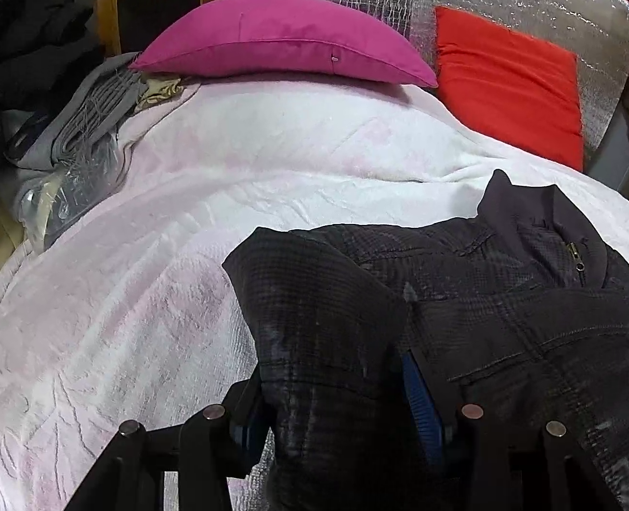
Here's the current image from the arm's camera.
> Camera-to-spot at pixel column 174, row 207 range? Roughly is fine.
29 cm.
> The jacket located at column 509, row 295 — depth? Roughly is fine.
17 cm.
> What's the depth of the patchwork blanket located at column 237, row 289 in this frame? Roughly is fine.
I can't find the patchwork blanket in this picture.
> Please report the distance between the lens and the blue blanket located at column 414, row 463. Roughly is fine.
I don't see the blue blanket anywhere in the frame.
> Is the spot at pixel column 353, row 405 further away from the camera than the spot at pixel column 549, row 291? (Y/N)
N.
